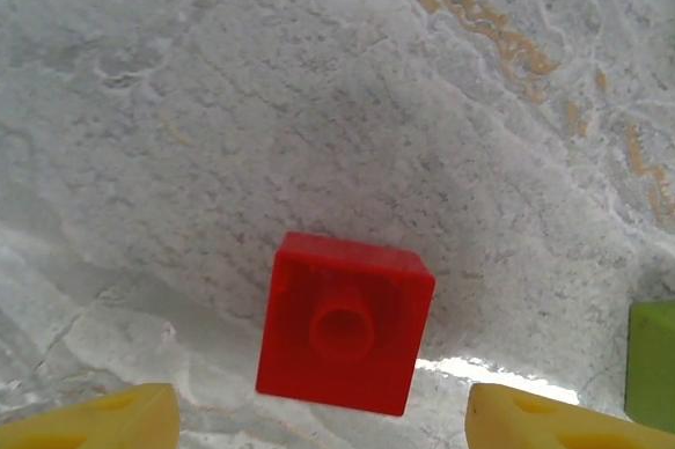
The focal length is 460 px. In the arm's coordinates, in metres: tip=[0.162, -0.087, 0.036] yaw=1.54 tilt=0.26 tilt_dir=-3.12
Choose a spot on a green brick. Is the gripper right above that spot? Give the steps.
Green brick: pixel (652, 381)
Spot straight below the gripper: (321, 402)
Offset right in the picture ≈ 0.078 m
Offset up in the picture ≈ -0.002 m
Picture right, in the arm's axes = (cos(yaw), sin(yaw)) = (cos(1.54), sin(1.54)) = (0.031, 1.000)
Picture up, in the arm's axes = (-sin(yaw), cos(yaw)) = (-1.000, 0.031)
Move = offset right · picture right + offset up · picture up = 0.078 · (0.031, 1.000) + (-0.002) · (-1.000, 0.031) = (0.004, 0.078) m
Goal = tip + move = (0.162, -0.087) + (0.004, 0.078) = (0.166, -0.009) m
Distance to move = √(0.004² + 0.078²) = 0.078 m
Lined up (within 0.02 m)? 0.078 ≥ 0.02, so no
